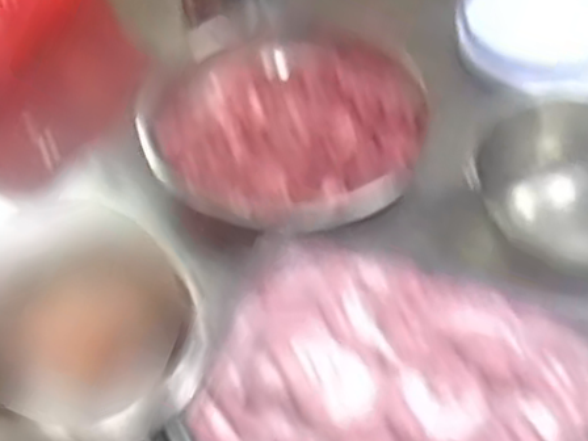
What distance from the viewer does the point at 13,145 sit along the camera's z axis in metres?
0.84

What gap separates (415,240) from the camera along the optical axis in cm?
65.3

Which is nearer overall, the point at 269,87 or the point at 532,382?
the point at 532,382

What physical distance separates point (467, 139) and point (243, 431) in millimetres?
263

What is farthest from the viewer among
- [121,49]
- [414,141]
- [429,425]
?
[121,49]

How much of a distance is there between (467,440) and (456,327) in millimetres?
68

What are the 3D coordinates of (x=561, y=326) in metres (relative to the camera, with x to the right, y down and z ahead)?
(0.165, 0.065, 0.619)

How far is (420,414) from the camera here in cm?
55.8

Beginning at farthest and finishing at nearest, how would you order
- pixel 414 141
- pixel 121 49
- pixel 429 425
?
pixel 121 49 → pixel 414 141 → pixel 429 425

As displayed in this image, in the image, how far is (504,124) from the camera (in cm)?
71.1

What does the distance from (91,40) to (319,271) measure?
14.81 inches

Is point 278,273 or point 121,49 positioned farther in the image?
point 121,49

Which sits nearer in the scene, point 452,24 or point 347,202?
point 347,202

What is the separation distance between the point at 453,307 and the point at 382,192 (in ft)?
0.38

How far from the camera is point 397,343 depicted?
1.916 feet

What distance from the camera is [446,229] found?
0.65 metres

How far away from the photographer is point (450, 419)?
1.828 feet

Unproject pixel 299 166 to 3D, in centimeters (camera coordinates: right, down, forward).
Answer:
(0.4, -3.8, 69.7)

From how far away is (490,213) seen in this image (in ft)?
2.07

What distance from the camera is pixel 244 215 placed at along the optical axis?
2.200ft

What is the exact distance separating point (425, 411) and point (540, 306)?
0.387 ft

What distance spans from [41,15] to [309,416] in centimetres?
43.9

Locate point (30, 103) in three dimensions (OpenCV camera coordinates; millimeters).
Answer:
(-219, -98, 854)
